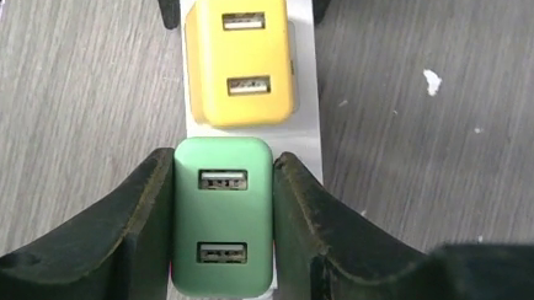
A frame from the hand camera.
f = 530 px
If a scanner read this picture from top to bottom, which of the yellow USB plug at (236, 21) or the green USB plug at (222, 165) would get scanned first?
the yellow USB plug
Reading the image line by line, starting at the top like a page of text, which of the yellow USB plug at (236, 21) or the green USB plug at (222, 165) comes later?
the green USB plug
